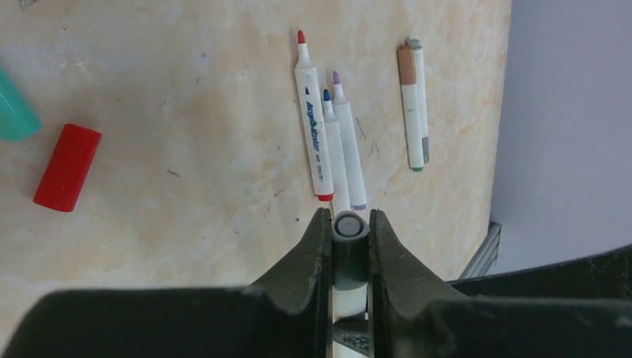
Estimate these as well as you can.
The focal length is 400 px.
- What's the depth to the surface at (x=575, y=29)? (in mm)
- about 530 millimetres
- What distance is there between the surface at (x=144, y=23) and the surface at (x=599, y=243)? (in mm)
- about 753 millimetres
- camera distance: the surface at (x=547, y=168) less than the surface at (x=406, y=143)? True or false?
- false
- From the camera's point of view, is the surface at (x=544, y=63) more than 300 millimetres away? True or false?
- true
- How far does the camera sit from the surface at (x=599, y=243)? (in mm)
- about 639 millimetres
- Please tell me whether the surface at (x=288, y=12) or the surface at (x=144, y=23) is farther from the camera.
- the surface at (x=288, y=12)
- Calculate the distance from the surface at (x=544, y=63) to the surface at (x=547, y=168). (in mm)
- about 179 millimetres
- how far apart the surface at (x=575, y=29) and the surface at (x=288, y=12)
(in mm)
- about 516 millimetres
